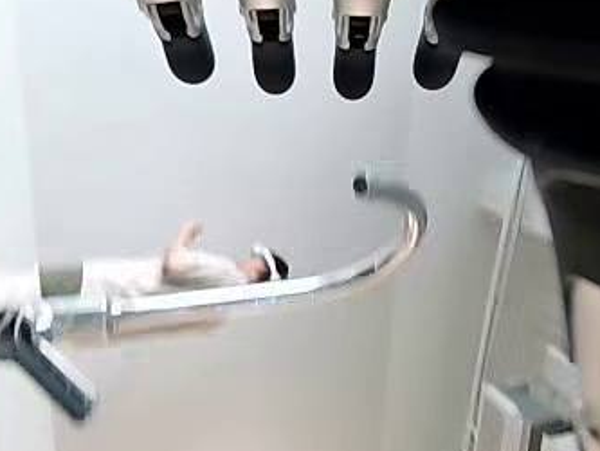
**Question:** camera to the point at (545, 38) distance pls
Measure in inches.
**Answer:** 2.0 in

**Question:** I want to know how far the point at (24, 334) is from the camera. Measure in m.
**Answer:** 0.475 m

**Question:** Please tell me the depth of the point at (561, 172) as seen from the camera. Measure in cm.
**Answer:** 5.8 cm

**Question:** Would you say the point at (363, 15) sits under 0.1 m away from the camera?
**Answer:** no

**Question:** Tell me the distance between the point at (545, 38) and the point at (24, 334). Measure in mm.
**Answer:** 496 mm

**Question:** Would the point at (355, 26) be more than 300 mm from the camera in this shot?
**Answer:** no

